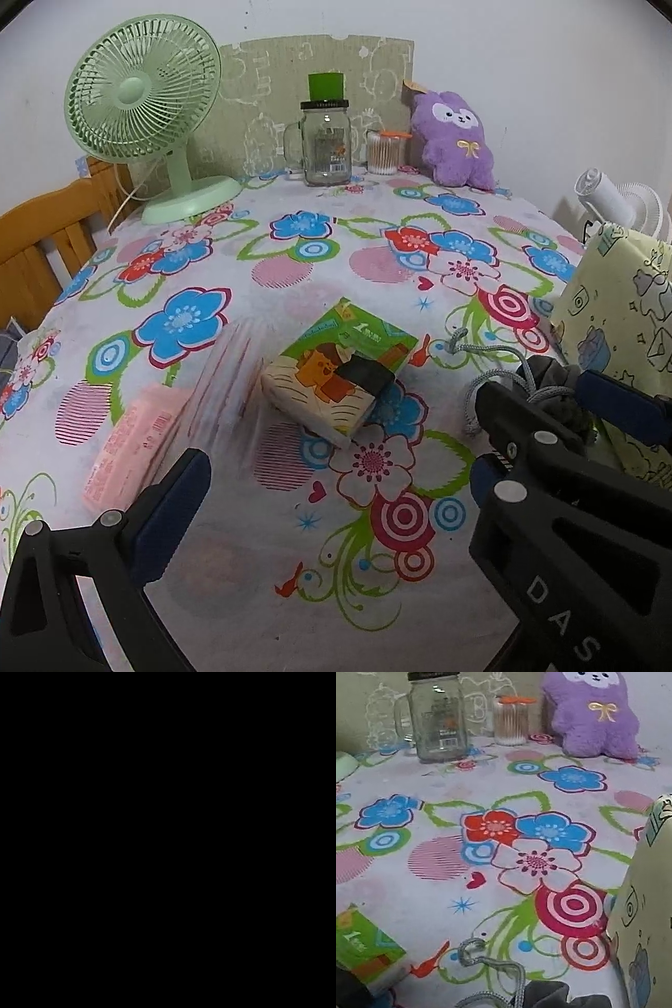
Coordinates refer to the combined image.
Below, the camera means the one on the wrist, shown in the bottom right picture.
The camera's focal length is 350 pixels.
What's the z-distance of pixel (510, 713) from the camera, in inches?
From where the picture was taken, pixel (510, 713) is about 20.4 in away.
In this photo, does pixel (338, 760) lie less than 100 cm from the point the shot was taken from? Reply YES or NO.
YES
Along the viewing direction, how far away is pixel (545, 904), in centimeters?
The estimated depth of pixel (545, 904) from the camera is 22.6 cm.
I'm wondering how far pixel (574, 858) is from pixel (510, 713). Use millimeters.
Going straight from pixel (510, 713) to pixel (574, 858) covers 330 mm.
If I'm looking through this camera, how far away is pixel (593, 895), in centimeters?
Pixel (593, 895) lies at roughly 23.2 cm from the camera.
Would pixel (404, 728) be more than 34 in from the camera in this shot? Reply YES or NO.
NO
